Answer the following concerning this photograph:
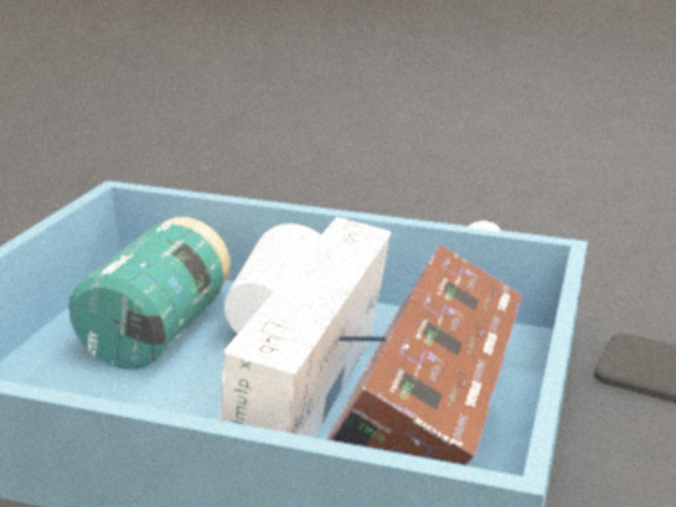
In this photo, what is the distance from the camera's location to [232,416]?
1.578 feet

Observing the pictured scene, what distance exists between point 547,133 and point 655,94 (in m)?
0.296

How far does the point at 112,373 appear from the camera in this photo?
2.048 feet

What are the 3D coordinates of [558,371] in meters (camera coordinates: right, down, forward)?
(0.125, 0.066, 0.490)

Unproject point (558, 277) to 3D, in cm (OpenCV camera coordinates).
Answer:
(16.7, 1.8, 66.1)

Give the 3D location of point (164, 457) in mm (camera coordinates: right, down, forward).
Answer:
(-89, 106, 457)

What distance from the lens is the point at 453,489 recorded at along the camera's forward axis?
1.341 ft

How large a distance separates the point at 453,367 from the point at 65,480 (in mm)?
223

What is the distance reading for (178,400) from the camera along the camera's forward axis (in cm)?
59.3

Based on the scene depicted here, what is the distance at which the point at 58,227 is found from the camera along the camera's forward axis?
68.8 centimetres

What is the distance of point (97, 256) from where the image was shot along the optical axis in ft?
2.445

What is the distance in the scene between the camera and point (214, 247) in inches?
27.01

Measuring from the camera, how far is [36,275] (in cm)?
66.9

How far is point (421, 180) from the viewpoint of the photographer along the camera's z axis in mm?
989

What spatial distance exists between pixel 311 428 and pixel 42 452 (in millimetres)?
154
